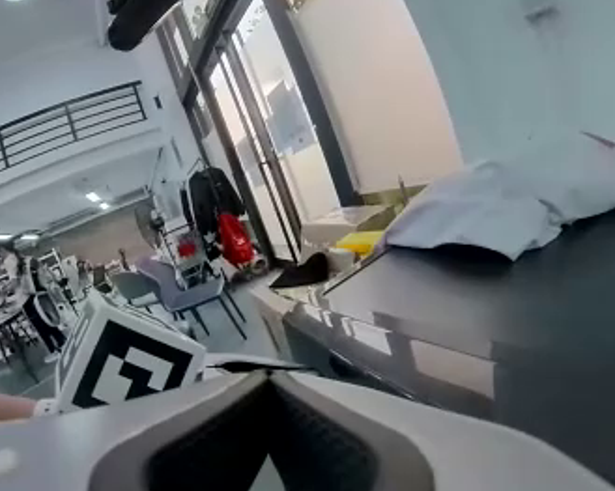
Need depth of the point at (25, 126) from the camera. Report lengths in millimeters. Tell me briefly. The camera sees the point at (25, 126) at a depth of 2909 mm.
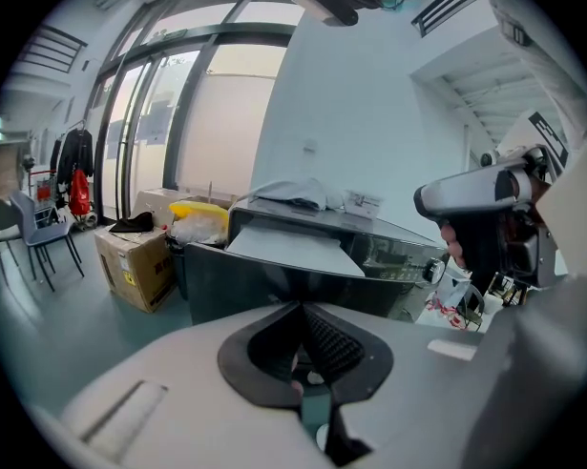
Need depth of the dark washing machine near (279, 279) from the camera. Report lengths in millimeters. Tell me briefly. The camera sees the dark washing machine near (279, 279) at a depth of 115 mm.
